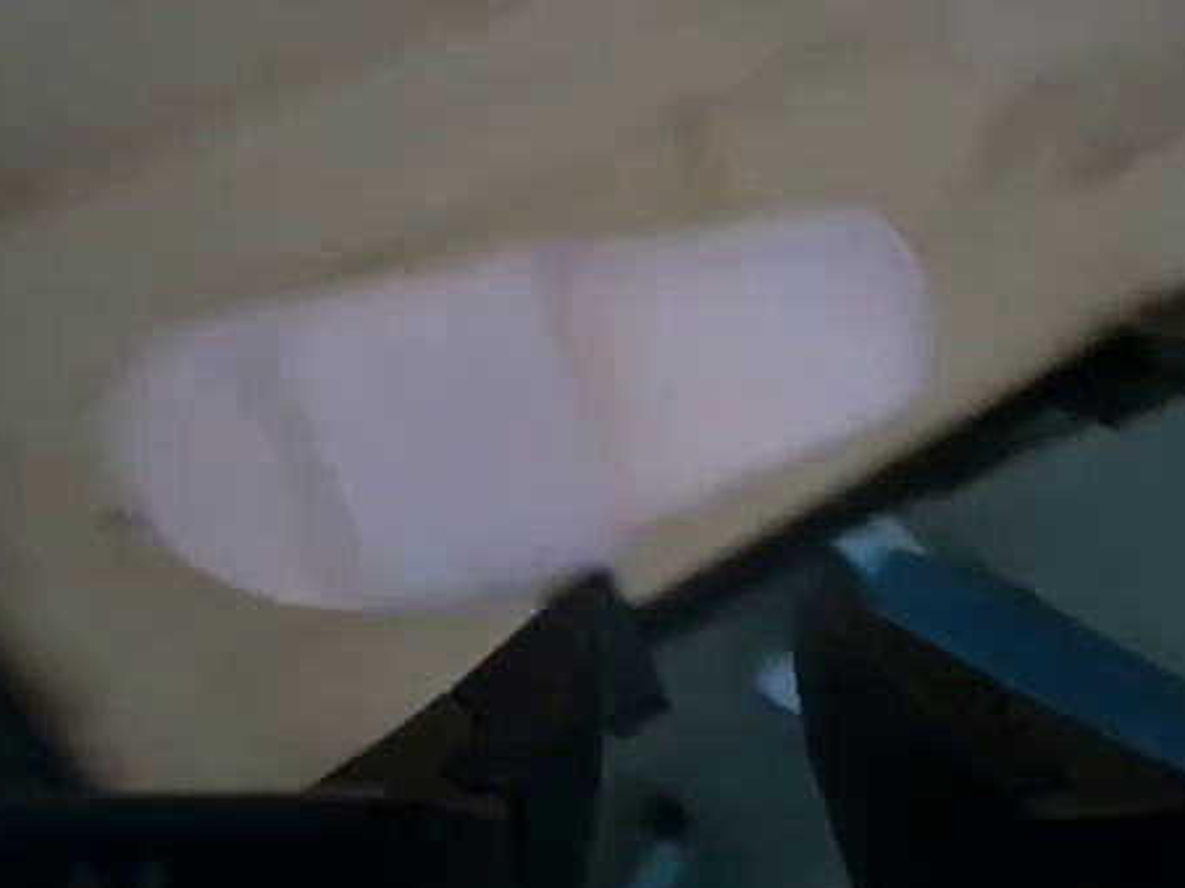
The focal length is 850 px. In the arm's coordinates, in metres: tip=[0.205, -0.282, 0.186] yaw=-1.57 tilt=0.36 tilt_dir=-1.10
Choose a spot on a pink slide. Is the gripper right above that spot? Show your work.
Pink slide: pixel (524, 408)
Going straight down, the gripper lands at: (475, 438)
Gap right in the image ≈ 0.016 m
Gap up in the image ≈ 0.010 m
Image right, in the arm's axes = (cos(yaw), sin(yaw)) = (cos(-1.57), sin(-1.57)) = (0.001, -1.000)
Image up, in the arm's axes = (-sin(yaw), cos(yaw)) = (1.000, 0.001)
Move = gap right × image right + gap up × image up = 0.016 × (0.001, -1.000) + 0.010 × (1.000, 0.001) = (0.010, -0.016) m
Target = tip + move = (0.205, -0.282) + (0.010, -0.016) = (0.215, -0.298) m
Distance to move = √(0.010² + (-0.016)²) = 0.019 m
Lined up (within 0.02 m)? 0.019 < 0.02, so yes
